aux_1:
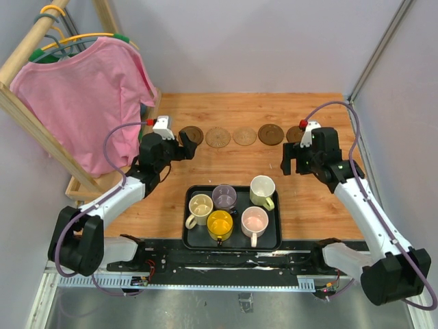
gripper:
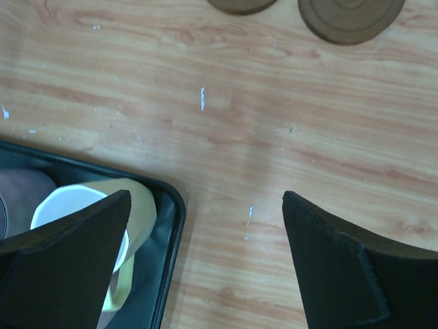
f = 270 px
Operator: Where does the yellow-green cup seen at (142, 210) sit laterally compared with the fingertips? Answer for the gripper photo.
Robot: 0.066 m to the left
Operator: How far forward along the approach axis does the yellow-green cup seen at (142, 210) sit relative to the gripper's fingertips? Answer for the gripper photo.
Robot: about 0.050 m
